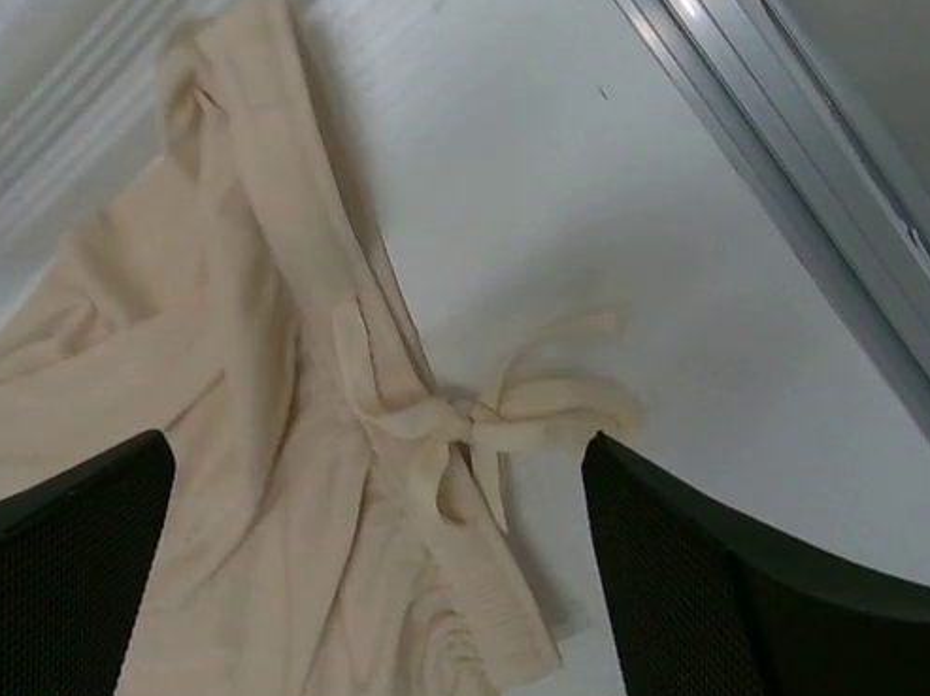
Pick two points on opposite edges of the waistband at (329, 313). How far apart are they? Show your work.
Actual span: about 31.5 cm
Endpoints: (204, 26), (490, 679)
Span in the image = sqrt((490 - 204)^2 + (679 - 26)^2) = 713 px
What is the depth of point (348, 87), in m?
0.28
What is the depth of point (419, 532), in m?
0.34
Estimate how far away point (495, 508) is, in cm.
33.0
